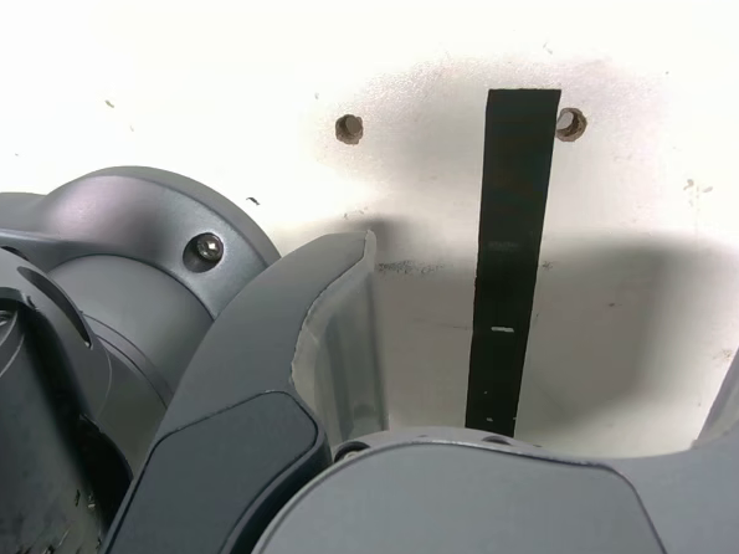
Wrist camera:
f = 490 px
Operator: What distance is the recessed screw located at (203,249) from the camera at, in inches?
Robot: Roughly 6.2 inches from the viewpoint.
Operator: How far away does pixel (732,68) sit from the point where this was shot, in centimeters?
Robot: 12.7 centimeters or so.
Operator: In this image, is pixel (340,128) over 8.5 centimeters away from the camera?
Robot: yes
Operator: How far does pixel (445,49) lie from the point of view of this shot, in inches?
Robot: Looks like 5.3 inches.
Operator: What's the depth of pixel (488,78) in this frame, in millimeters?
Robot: Roughly 136 millimeters from the viewpoint.
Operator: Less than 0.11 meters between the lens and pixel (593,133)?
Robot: no
